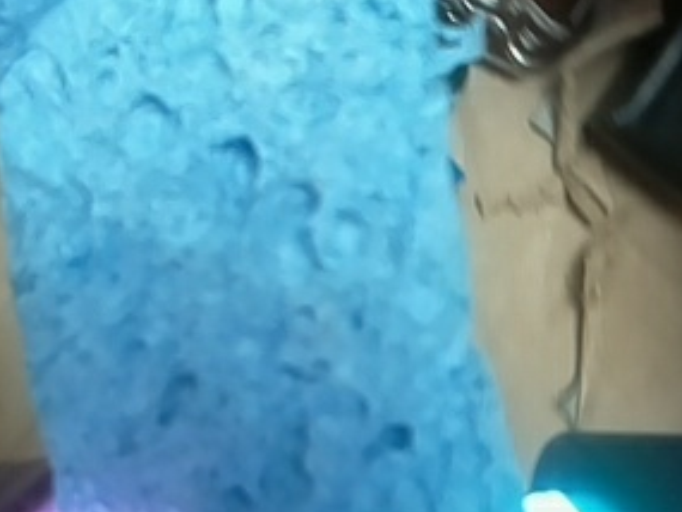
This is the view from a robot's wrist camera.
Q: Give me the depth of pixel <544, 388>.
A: It's about 217 mm away.
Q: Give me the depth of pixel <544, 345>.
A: It's about 217 mm away.
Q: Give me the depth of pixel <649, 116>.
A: It's about 207 mm away.
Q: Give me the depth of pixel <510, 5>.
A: It's about 210 mm away.
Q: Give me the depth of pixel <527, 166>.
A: It's about 216 mm away.
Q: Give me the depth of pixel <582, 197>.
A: It's about 218 mm away.
